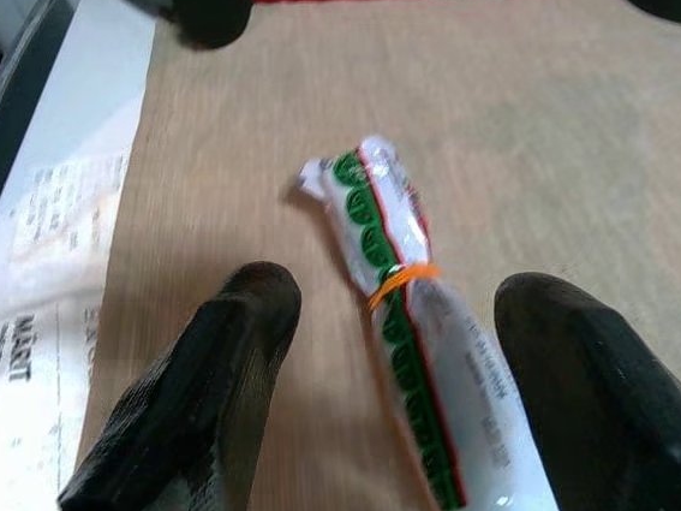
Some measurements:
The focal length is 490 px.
[INFO] the spot at x=60, y=236 vs the spot at x=178, y=143 closest: the spot at x=60, y=236
[INFO] farther of the spot at x=535, y=331 and the packet at x=406, y=318: the packet at x=406, y=318
